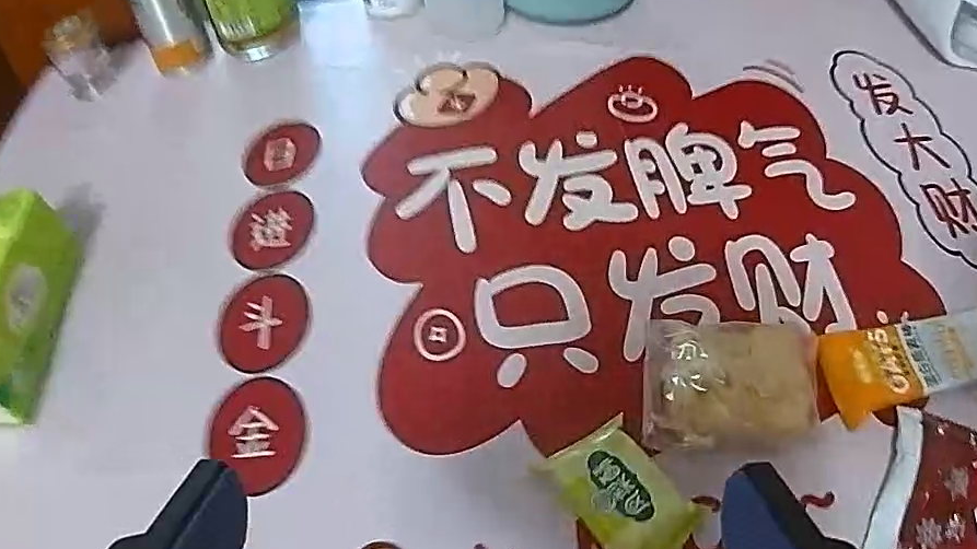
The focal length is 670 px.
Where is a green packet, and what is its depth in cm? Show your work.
Pixel: (611, 485)
Edges: (585, 525), (658, 467)
Size in the image = √((658 − 585)² + (525 − 467)²) = 93 px
Physical size ≈ 4.0 cm
Depth = focal length × physical size ÷ size in the image = 670 × 4.0 ÷ 93 = 28.8 cm
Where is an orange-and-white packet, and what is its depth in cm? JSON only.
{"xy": [884, 366], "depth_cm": 29.0}
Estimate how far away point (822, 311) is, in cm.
33.3
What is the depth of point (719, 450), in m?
0.294
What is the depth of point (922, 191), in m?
0.376
